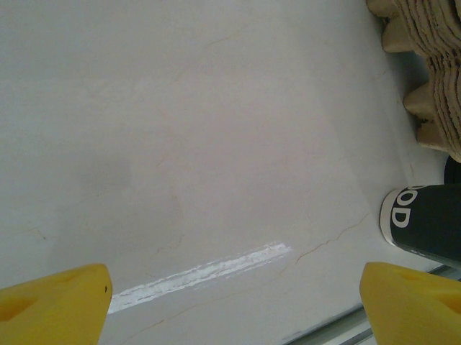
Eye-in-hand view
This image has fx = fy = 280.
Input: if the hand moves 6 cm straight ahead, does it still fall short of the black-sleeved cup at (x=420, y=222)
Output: yes
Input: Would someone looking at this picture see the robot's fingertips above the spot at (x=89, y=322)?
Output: Yes.
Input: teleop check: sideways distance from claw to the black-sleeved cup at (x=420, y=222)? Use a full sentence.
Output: The left/right gap between the gripper fingers and the black-sleeved cup at (x=420, y=222) measures 15.9 cm to the right.
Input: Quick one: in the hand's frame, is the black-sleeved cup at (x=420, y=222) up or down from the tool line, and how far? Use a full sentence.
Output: The up/down move of the end effector in its own frame that lines it up with the black-sleeved cup at (x=420, y=222) is 7.1 cm down.
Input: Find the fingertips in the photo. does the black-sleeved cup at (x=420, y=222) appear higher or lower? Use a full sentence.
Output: In the photo, the black-sleeved cup at (x=420, y=222) appears higher than the fingertips.
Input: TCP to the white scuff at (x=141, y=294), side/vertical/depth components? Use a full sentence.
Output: The move that takes the tool tip to the white scuff at (x=141, y=294), in its own frame, is 6.3 cm to the left, 8.6 cm down and 6.7 cm forward.
